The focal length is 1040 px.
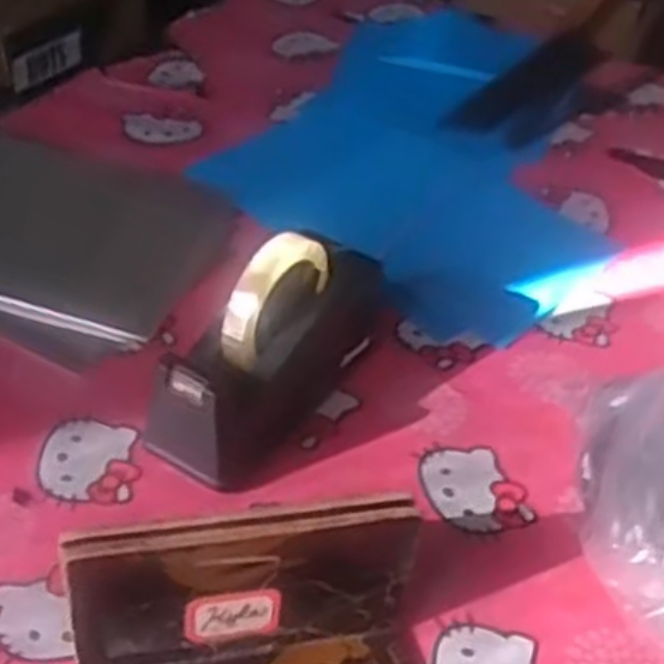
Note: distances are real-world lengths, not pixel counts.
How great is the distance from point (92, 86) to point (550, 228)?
1.720 ft

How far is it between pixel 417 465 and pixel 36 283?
1.380ft

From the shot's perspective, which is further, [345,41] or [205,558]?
[345,41]

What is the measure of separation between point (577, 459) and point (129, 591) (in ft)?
1.225

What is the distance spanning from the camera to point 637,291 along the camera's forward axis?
0.971 metres

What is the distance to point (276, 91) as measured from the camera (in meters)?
1.223

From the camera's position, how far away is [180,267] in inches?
39.16

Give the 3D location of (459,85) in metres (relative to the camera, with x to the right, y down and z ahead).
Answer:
(0.147, -0.282, 1.236)

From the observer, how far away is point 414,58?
1284mm

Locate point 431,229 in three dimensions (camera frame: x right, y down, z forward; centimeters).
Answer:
(9.5, -9.7, 101.5)

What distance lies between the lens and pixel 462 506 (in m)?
0.746

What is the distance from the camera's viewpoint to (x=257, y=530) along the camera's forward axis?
1.836ft

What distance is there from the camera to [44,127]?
1.071m

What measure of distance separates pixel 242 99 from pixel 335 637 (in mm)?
733

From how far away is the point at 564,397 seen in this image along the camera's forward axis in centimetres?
83.4

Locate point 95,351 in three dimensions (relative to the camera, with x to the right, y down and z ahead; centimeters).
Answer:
(-18.9, 1.5, 82.8)

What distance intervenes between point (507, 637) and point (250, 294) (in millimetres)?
288

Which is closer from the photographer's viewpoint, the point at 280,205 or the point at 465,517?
the point at 465,517

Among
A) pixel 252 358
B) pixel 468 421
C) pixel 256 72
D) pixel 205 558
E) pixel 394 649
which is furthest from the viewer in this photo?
pixel 256 72

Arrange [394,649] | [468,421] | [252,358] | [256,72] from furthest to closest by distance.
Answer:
[256,72] > [468,421] > [252,358] > [394,649]

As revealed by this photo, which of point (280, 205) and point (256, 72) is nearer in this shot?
point (280, 205)

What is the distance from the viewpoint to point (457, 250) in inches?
38.83

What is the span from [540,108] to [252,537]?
0.798 m
